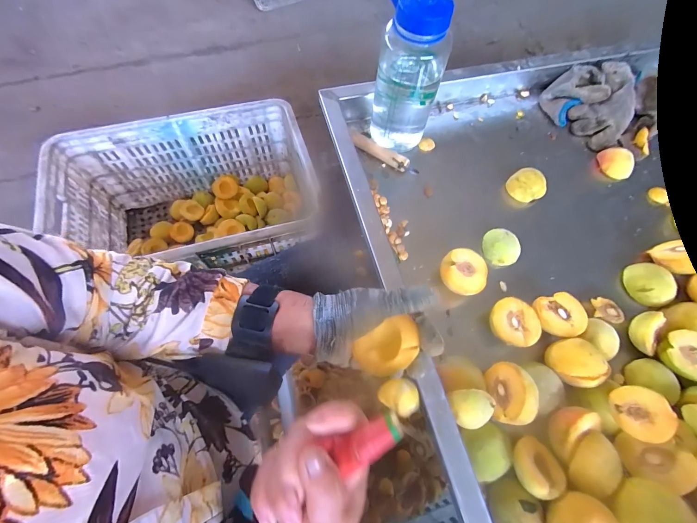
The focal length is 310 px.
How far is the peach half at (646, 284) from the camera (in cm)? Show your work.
Opposite edges: (621, 283), (677, 283)
Real size ≈ 8.1 cm
Size in pixels = 677 - 621 = 56 px
Depth = focal length · real size / size in pixels = 310 · 8.1 / 56 = 44.8 cm
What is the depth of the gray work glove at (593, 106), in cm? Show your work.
Opposite edges: (538, 102), (636, 102)
Real size ≈ 18.0 cm
Size in pixels = 636 - 538 = 98 px
Depth = focal length · real size / size in pixels = 310 · 18.0 / 98 = 56.9 cm
